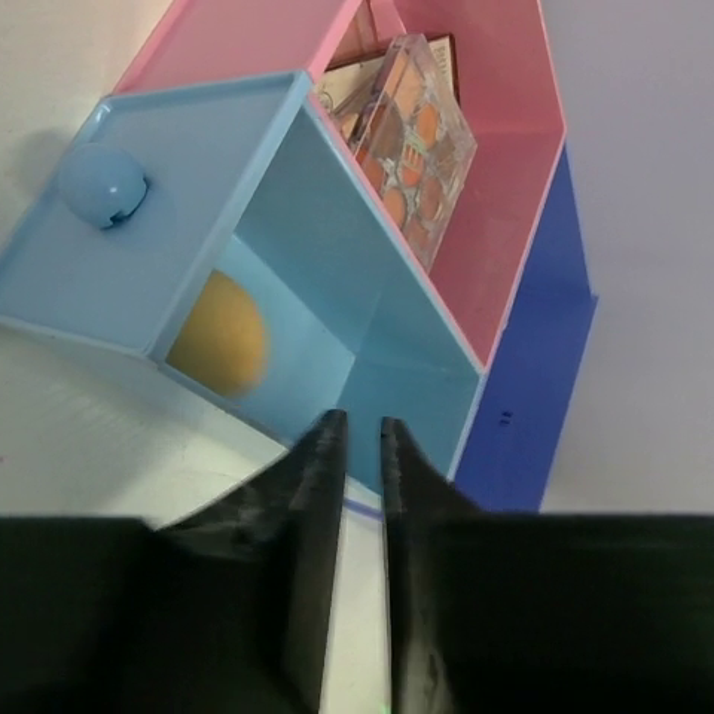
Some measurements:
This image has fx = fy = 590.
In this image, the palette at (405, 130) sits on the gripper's right.
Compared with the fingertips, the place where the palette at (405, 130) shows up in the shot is higher.
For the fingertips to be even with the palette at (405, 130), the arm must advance 125 millimetres.
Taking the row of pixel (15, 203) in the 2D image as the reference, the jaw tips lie below it.
